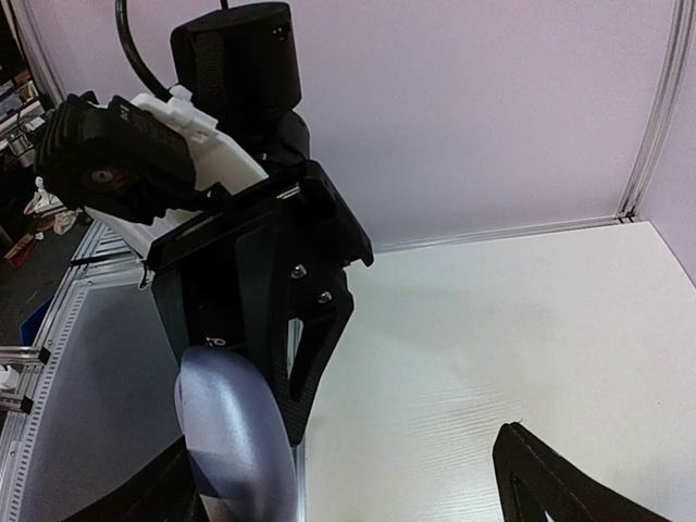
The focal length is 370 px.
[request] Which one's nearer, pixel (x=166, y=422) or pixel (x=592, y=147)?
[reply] pixel (x=166, y=422)
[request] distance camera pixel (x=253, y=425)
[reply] 3.3 inches
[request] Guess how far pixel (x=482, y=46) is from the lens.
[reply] 17.4 inches
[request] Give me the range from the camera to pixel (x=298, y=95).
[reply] 7.8 inches
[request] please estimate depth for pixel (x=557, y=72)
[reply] 18.3 inches
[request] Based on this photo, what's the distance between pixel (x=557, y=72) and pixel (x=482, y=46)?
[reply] 5.5 inches
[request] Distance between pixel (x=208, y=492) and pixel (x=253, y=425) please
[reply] 0.9 inches
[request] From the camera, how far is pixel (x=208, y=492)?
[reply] 3.0 inches
